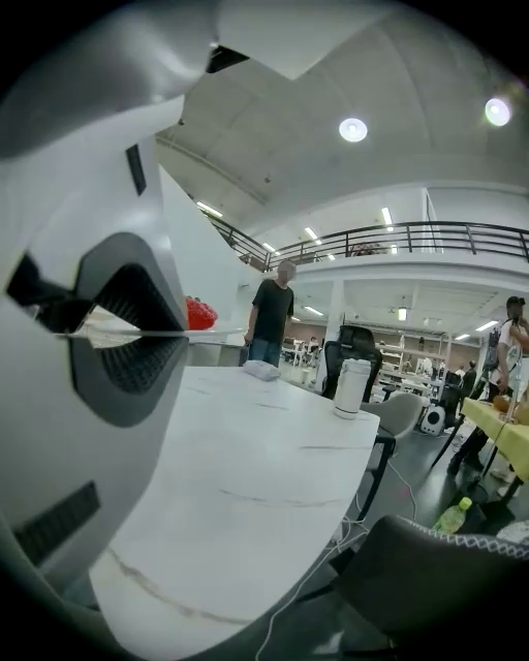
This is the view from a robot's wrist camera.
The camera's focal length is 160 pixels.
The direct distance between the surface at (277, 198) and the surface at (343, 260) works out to 3.63 m.
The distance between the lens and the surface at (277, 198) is 4.33 m.
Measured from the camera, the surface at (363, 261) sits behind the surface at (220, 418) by 2.23 m.
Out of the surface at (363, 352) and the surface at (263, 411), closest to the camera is the surface at (263, 411).
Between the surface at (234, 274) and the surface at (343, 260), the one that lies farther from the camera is the surface at (343, 260).
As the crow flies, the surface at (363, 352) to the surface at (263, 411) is 0.98 m.
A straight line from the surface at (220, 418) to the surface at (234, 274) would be 2.37 m long.
